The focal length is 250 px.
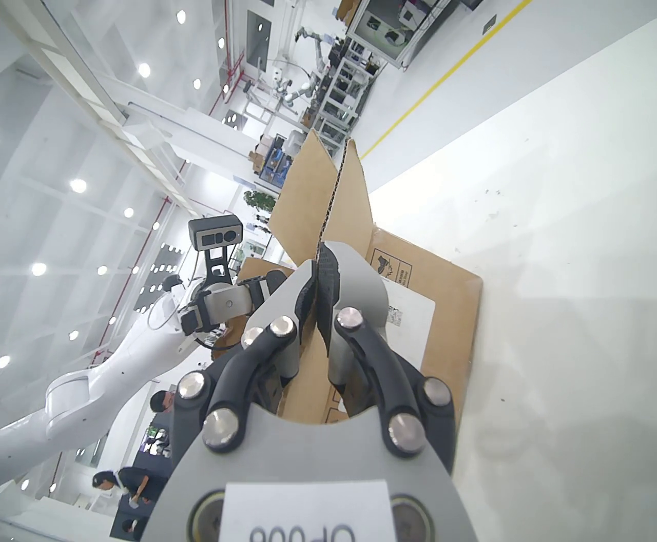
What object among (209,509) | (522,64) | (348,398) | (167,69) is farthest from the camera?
(167,69)

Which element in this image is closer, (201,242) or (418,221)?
(201,242)

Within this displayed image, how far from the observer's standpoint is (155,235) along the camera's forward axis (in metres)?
6.94

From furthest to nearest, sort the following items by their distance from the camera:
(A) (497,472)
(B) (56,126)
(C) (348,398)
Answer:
1. (B) (56,126)
2. (A) (497,472)
3. (C) (348,398)

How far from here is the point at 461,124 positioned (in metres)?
1.55

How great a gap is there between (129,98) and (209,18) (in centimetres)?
277.8

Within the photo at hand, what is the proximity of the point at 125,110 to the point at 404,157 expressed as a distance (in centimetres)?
571.3

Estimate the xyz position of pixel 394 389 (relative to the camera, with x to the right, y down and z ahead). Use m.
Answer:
(0.020, 0.035, 0.065)

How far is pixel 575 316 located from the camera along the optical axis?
19.2 cm

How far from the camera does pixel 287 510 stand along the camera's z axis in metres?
0.04

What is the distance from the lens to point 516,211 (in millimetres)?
284

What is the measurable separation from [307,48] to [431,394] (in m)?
6.74

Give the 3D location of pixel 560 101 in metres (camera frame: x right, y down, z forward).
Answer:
(0.299, -0.196, 0.271)

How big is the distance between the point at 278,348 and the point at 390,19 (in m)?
4.01

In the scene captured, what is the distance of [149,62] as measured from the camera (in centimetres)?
463.0

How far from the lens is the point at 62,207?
14.751 ft

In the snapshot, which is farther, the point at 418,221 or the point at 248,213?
the point at 248,213

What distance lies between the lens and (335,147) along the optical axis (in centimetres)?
518.6

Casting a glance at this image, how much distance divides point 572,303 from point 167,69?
739.8 cm

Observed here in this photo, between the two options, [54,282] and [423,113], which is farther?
[54,282]

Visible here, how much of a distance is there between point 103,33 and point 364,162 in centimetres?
462.9

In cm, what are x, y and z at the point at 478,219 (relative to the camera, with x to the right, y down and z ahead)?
(22.3, -5.7, 33.5)

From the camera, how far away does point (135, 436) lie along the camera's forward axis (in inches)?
211.65
